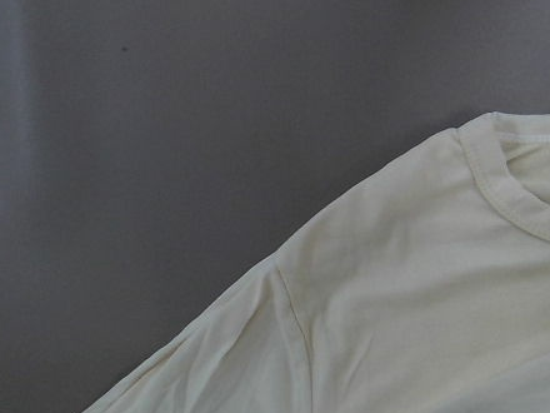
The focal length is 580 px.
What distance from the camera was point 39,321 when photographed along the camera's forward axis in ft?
1.193

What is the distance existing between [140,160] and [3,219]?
0.354ft

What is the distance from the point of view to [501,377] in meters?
0.295

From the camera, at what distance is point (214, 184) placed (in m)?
0.354

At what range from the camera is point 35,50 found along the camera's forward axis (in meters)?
0.406

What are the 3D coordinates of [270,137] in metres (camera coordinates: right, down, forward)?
(-0.003, -0.042, 0.352)

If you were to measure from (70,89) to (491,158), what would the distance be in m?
0.272

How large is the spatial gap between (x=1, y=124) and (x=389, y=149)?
26.9cm

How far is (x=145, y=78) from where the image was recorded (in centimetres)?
38.0

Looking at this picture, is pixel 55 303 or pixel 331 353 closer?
pixel 331 353

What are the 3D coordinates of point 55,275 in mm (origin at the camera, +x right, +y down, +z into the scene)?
(-143, 45, 367)

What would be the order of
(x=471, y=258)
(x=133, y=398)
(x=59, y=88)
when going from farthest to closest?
(x=59, y=88) → (x=133, y=398) → (x=471, y=258)

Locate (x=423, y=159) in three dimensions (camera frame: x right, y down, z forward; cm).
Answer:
(7.9, -2.5, 31.8)

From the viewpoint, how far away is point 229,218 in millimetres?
348

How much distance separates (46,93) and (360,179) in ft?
0.744

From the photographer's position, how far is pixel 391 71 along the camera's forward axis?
0.342 metres

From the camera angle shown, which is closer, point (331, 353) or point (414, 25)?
point (331, 353)

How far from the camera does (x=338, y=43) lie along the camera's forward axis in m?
0.353

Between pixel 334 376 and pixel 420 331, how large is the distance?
0.169ft

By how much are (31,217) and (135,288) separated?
93mm

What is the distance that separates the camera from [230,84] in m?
0.365

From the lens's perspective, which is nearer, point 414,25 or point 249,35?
point 414,25

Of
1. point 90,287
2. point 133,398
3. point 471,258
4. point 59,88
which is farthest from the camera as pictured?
point 59,88
